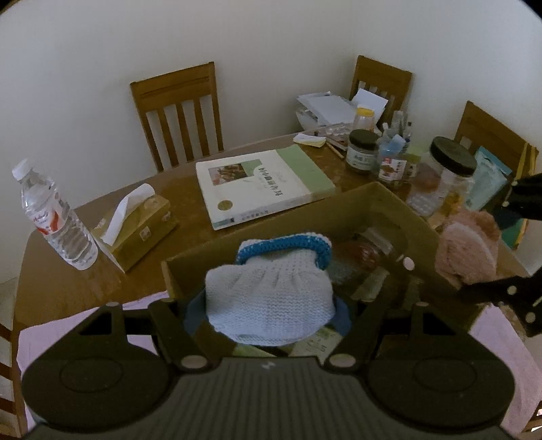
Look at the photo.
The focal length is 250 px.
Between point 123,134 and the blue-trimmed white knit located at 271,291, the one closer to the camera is the blue-trimmed white knit located at 271,291.
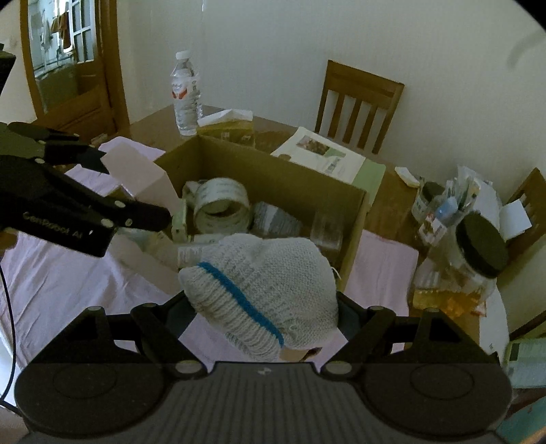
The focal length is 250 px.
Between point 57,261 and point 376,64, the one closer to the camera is point 57,261.
